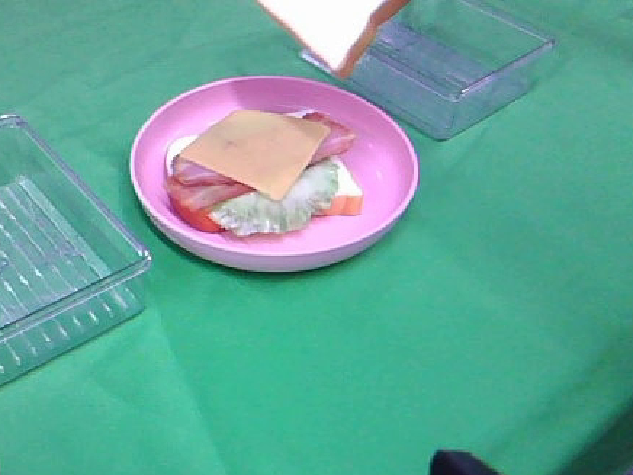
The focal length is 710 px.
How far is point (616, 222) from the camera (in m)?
0.525
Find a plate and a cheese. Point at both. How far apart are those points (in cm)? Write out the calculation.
Plate: pixel (379, 159), depth ≈ 55.2 cm
Cheese: pixel (260, 148), depth ≈ 52.6 cm
Offset in the image plane ≈ 9.3 cm
Depth offset = 55.2 - 52.6 = 2.6 cm
Straight-line distance = √(offset in the image plane² + depth offset²) = √(9.3² + 2.6²) = 9.7 cm
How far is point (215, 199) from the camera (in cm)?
50.0
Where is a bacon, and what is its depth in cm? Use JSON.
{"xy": [189, 173], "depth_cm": 50.9}
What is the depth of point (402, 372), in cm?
43.9
